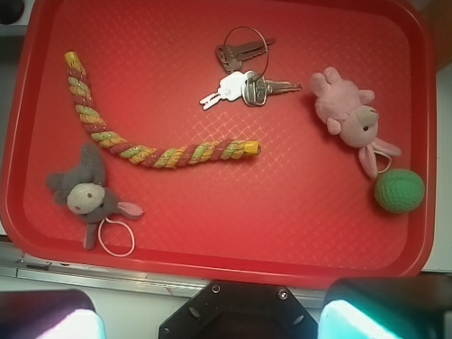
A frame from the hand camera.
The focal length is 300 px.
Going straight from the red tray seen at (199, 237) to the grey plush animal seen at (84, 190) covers 112 millimeters.
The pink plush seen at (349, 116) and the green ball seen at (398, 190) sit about 81 millimeters from each other.
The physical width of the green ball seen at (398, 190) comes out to 45 millimeters.
